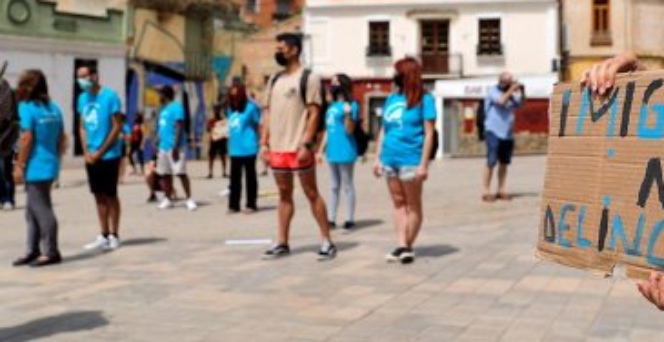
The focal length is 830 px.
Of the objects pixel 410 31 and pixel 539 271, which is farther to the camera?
pixel 410 31

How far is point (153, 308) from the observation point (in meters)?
5.82

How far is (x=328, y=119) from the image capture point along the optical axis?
31.7 ft

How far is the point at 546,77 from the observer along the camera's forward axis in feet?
122

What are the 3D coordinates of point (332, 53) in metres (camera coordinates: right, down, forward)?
(0.01, -5.88, 41.47)

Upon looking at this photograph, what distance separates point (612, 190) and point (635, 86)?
0.78 feet

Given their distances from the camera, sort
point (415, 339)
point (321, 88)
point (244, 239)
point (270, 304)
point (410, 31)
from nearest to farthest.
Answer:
point (415, 339)
point (270, 304)
point (321, 88)
point (244, 239)
point (410, 31)

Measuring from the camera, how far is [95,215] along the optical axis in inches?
476

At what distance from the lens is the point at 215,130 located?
16948 mm

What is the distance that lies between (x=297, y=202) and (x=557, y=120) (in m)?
10.8

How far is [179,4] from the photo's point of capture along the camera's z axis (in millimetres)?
30744

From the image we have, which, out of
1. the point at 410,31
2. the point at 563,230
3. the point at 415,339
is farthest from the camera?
the point at 410,31

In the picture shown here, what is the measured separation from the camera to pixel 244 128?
443 inches

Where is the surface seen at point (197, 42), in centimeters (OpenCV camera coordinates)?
(-517, -495, 3222)

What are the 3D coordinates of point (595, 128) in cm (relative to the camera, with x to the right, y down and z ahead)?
(61, -10, 188)

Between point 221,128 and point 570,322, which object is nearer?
point 570,322

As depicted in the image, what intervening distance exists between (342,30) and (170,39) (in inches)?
503

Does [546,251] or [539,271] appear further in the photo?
[539,271]

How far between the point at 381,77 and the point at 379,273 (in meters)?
34.2

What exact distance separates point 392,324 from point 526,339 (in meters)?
0.84

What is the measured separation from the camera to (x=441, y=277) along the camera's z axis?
6.61m

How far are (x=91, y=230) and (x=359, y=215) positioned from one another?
3.39 metres

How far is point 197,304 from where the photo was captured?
19.3 ft
